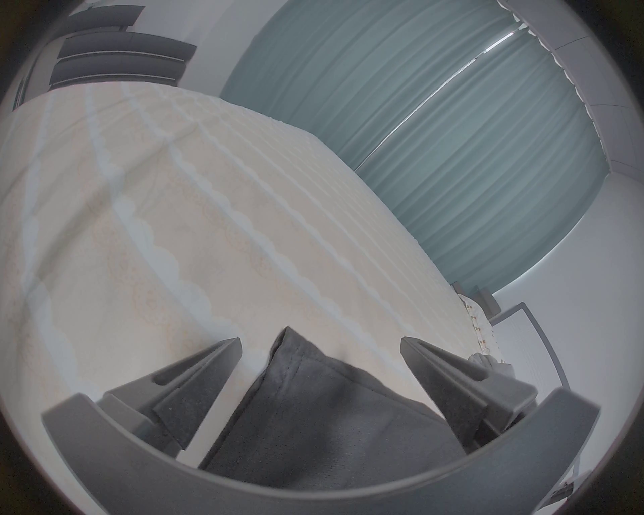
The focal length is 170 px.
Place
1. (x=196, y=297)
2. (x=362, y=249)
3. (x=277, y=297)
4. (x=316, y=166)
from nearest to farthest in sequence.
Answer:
(x=196, y=297)
(x=277, y=297)
(x=362, y=249)
(x=316, y=166)

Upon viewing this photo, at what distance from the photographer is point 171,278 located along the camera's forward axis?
82 millimetres

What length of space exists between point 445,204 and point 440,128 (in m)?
0.559

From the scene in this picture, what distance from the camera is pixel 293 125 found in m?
1.190

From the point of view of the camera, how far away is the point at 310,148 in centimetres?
57.4

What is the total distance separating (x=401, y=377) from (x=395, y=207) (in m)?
1.300

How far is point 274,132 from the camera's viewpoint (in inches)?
16.59

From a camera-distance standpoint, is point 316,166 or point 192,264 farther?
point 316,166

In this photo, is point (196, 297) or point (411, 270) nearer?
point (196, 297)

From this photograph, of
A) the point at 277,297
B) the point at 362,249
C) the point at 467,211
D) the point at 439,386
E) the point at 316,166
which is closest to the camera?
the point at 439,386

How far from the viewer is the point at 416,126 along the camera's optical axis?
3.071 feet

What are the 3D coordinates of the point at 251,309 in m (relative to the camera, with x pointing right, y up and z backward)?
(-0.046, -0.034, -0.107)

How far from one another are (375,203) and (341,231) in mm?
532

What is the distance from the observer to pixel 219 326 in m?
0.087

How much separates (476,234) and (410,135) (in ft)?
3.053

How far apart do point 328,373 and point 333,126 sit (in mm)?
1462

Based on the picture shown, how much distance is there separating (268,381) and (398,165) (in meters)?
1.391

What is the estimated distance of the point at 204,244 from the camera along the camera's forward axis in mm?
109

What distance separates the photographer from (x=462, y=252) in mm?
1223

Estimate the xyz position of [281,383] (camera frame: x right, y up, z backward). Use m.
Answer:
(-0.023, -0.073, -0.085)

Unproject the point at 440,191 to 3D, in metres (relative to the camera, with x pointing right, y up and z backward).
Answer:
(0.888, 0.487, -1.085)

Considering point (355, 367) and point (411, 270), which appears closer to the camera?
point (355, 367)

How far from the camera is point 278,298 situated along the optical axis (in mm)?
127
